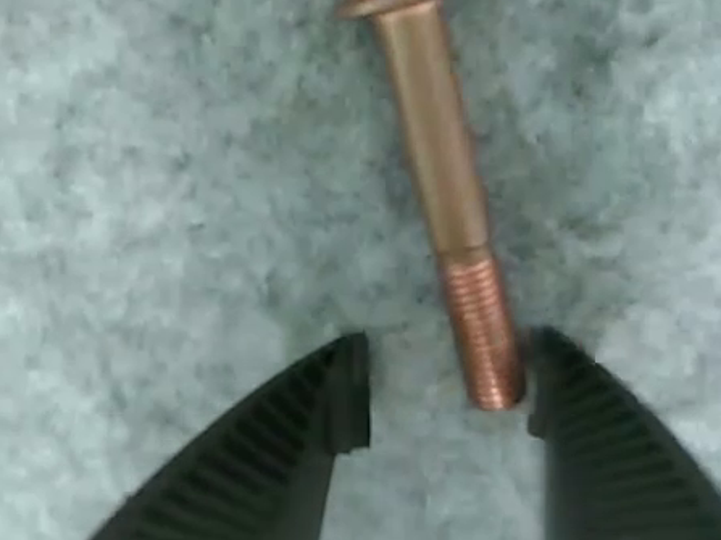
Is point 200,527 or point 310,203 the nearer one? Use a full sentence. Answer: Weighing point 200,527 against point 310,203 for camera distance, the nearer is point 200,527.
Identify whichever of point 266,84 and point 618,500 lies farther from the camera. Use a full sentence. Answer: Of point 266,84 and point 618,500, the camera is farther from point 266,84.
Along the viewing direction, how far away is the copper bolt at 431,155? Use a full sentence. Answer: The z-distance from the camera to the copper bolt at 431,155 is 10.5 cm.
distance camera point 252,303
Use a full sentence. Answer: From the lens, point 252,303 is about 12.3 cm away.
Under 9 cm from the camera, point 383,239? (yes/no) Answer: no
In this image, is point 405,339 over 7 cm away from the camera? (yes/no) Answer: yes
